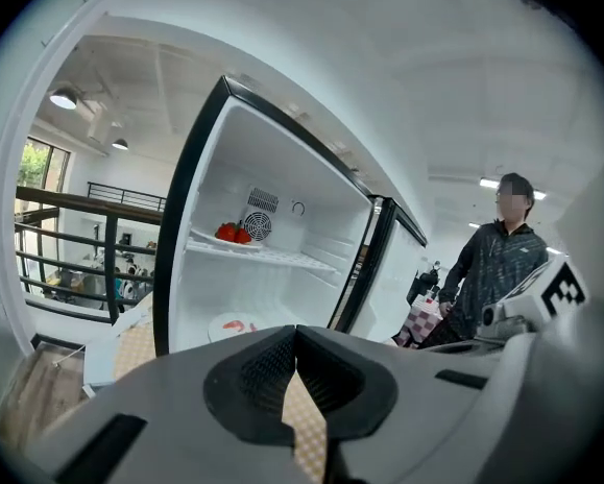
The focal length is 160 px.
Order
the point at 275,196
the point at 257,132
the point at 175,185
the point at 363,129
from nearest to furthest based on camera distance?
the point at 175,185 → the point at 257,132 → the point at 275,196 → the point at 363,129

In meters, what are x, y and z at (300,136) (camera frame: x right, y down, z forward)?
(0.000, -0.159, 0.212)

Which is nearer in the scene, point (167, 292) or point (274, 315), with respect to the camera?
point (167, 292)

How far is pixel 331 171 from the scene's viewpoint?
0.915ft

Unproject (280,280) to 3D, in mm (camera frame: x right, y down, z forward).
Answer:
(-74, 130, 524)

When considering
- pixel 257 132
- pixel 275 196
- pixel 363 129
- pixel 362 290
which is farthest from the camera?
pixel 363 129

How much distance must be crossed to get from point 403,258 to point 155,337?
2.097 feet

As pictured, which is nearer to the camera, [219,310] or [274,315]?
[219,310]

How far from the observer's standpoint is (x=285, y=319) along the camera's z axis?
0.460 meters

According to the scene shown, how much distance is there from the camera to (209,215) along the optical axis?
0.340 metres

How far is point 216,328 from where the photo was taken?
0.298m

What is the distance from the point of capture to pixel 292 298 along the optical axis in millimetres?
513

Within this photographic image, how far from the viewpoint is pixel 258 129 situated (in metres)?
0.192

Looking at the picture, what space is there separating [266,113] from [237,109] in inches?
1.49

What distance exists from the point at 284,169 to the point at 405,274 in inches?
21.39

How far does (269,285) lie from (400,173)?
256.5cm

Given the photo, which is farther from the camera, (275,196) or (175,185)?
(275,196)

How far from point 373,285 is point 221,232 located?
0.384 m

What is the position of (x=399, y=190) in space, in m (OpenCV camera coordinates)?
(1.497, -0.799, 2.185)

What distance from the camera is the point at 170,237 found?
14.4cm

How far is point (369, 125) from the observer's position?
4.802ft

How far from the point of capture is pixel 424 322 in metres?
1.151

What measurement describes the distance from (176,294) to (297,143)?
0.270 meters
